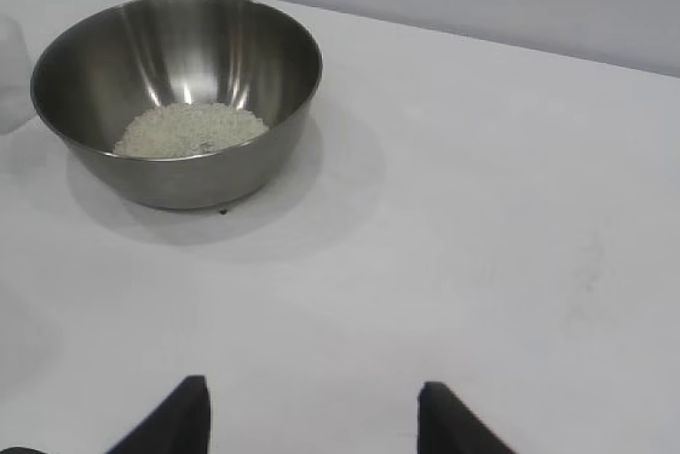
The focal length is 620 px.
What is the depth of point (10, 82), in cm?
53.8
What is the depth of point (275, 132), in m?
0.40
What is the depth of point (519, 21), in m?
0.62
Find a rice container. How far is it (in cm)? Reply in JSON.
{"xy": [176, 93], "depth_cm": 51.6}
